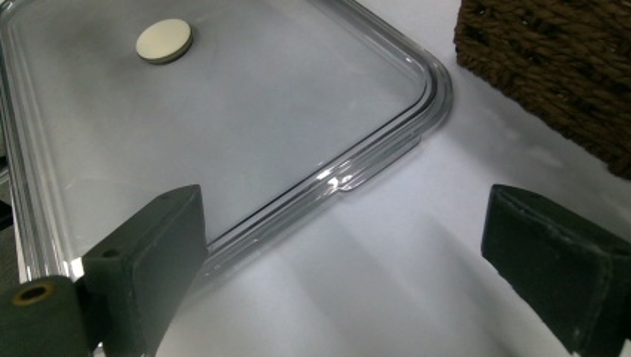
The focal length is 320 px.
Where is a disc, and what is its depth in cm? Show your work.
Position in the image: (164, 40)
Opposite edges: (137, 53), (191, 31)
Apparent size = √((191 − 137)² + (53 − 31)²) = 58 px
True size ≈ 3.5 cm
Depth = focal length × true size ÷ apparent size = 320 × 3.5 ÷ 58 = 19.3 cm
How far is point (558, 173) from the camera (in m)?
0.123
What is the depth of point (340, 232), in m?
0.126
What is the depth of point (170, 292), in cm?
7.1
